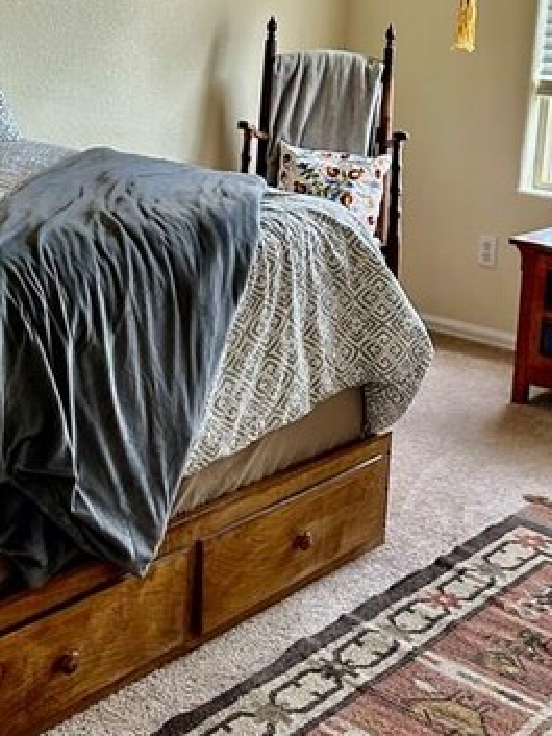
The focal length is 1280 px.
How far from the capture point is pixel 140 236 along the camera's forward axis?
2.19 meters

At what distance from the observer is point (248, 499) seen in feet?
8.23

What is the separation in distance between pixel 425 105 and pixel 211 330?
8.86 feet

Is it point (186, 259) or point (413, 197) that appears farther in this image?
point (413, 197)

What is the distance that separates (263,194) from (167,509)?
714mm

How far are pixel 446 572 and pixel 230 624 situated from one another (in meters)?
0.57

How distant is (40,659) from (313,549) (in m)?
0.76

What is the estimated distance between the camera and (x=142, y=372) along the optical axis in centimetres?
214

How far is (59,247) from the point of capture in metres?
2.06

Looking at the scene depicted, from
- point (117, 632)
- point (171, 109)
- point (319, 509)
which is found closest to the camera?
point (117, 632)

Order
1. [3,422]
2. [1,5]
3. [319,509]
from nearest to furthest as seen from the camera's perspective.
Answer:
[3,422]
[319,509]
[1,5]

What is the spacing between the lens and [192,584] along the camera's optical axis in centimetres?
243

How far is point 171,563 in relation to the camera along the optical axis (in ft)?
7.73

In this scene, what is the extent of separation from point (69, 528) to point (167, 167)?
917 mm

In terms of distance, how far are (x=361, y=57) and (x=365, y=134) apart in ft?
1.03

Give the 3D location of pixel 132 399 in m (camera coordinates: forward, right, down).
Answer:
(2.13, -0.24, 0.05)

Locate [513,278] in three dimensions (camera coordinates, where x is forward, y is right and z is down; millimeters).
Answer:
(4622, 864, -327)

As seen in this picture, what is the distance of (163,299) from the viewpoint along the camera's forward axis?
2.19m

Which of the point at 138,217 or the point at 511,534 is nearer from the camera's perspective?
the point at 138,217

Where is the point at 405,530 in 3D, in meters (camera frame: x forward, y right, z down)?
(3.09, 0.31, 0.38)

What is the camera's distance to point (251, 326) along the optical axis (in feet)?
7.90

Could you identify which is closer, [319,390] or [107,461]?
[107,461]

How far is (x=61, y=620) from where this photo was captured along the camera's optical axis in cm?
215
